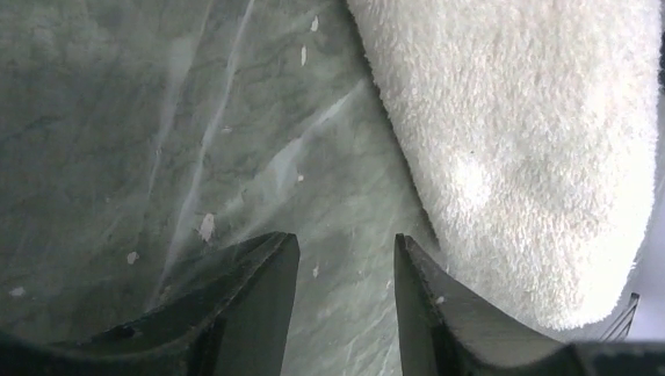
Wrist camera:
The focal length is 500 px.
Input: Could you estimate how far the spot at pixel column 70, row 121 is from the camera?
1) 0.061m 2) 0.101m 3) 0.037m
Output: 2)
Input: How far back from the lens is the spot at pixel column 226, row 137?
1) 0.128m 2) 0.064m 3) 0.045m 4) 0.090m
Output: 1)
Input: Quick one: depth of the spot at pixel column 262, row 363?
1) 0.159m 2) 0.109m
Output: 2)
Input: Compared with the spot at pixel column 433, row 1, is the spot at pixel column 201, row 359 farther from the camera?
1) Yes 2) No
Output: 2)
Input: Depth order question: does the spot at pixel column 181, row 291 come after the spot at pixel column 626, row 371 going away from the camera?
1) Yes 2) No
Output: 1)
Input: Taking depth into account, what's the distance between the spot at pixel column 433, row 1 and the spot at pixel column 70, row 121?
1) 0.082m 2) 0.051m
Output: 1)
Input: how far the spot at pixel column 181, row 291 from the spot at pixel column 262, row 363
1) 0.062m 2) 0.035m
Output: 2)
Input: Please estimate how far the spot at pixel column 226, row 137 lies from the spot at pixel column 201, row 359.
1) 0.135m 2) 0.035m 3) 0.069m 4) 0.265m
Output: 3)
